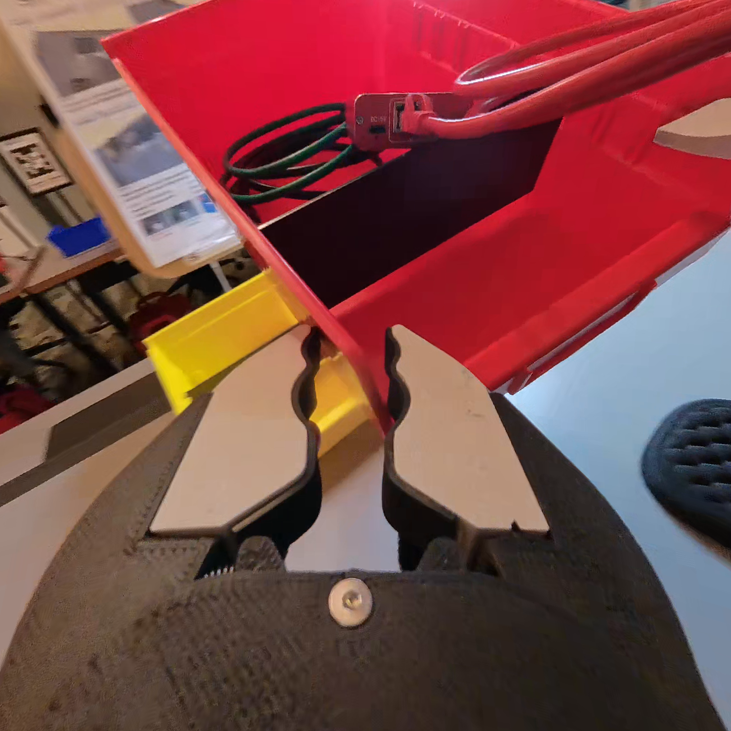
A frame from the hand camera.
Which sits closer to the camera, the red switch at (389, 121) or the red bin at (295, 76), in this frame? Answer in a sentence.
In the comparison between the red switch at (389, 121) and the red bin at (295, 76), the closer to the camera is the red switch.

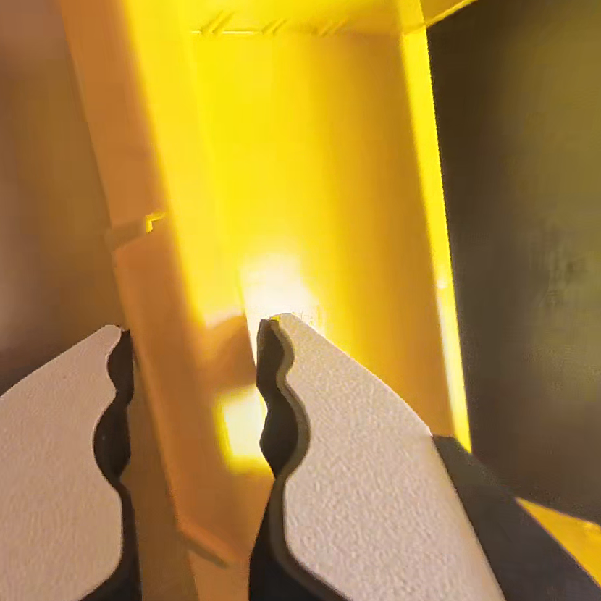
Which sits closer to the camera, the spot at pixel (185, 184) or the spot at pixel (26, 463), in this frame? Answer in a sentence.
In the comparison between the spot at pixel (185, 184) and the spot at pixel (26, 463), the closer to the camera is the spot at pixel (26, 463).

